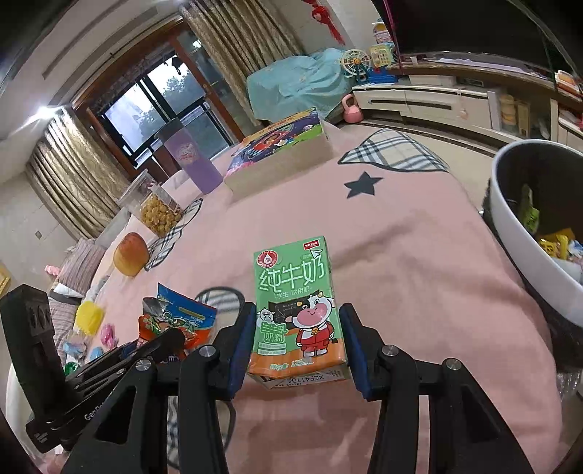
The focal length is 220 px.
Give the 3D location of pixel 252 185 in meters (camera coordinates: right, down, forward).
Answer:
(-0.070, -0.104, 0.344)

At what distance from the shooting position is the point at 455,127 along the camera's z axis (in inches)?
36.13

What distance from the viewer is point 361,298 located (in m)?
0.151

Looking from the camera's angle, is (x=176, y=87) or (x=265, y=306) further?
(x=176, y=87)

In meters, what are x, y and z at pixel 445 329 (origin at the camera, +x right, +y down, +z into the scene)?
(0.089, 0.047, 0.107)

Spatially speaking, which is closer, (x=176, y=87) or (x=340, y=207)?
(x=340, y=207)

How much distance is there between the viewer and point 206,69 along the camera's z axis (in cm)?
180.9

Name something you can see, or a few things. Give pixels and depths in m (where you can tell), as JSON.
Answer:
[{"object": "white trash bin", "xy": [528, 233]}, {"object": "green milk carton", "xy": [297, 306], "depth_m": 0.112}]

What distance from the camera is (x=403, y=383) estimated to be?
58mm

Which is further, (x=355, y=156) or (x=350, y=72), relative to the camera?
(x=350, y=72)

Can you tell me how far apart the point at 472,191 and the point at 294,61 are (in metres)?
1.975

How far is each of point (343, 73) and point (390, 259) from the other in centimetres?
188.1

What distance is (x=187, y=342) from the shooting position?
168 millimetres

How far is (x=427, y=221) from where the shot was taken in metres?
0.162

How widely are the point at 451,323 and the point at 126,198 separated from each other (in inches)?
22.52

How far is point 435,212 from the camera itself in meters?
0.162

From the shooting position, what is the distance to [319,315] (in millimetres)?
105

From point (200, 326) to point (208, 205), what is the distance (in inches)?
11.93
